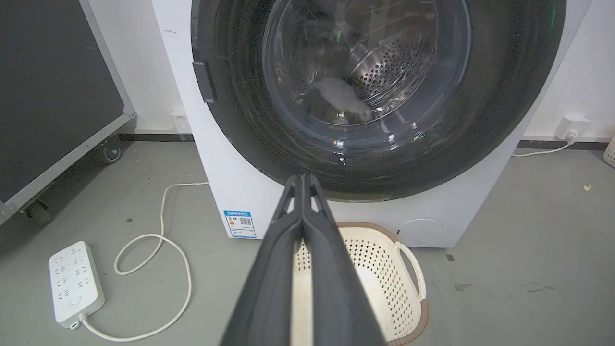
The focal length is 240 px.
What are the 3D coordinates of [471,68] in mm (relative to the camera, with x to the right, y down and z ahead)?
(236, -140, 324)

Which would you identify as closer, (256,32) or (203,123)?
(256,32)

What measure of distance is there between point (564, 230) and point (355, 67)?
2.705ft

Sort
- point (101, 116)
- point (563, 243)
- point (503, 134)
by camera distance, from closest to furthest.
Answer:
1. point (503, 134)
2. point (563, 243)
3. point (101, 116)

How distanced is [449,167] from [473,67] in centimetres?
15.8

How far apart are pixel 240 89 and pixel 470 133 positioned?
1.199ft

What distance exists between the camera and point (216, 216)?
75.3 centimetres

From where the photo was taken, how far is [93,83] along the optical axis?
2.802 feet

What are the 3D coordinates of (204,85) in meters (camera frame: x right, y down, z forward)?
(-0.153, -0.125, 0.355)

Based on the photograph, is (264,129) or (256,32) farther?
(264,129)

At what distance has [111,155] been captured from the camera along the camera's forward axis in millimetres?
1003

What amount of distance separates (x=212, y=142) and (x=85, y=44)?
2.652 feet

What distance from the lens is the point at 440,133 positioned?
1.227 feet

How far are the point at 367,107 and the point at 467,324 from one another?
0.52 meters

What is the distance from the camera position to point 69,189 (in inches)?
35.27

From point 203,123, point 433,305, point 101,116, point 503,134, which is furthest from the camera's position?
point 101,116

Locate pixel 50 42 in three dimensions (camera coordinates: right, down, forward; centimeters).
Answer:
(-80.3, -39.6, 68.5)

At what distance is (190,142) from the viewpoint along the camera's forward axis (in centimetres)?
113.0

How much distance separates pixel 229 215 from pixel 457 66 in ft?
1.83

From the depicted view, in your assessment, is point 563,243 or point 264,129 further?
point 563,243

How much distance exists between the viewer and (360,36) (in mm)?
368

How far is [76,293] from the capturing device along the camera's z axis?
1.771 ft

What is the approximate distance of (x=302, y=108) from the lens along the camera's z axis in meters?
0.44
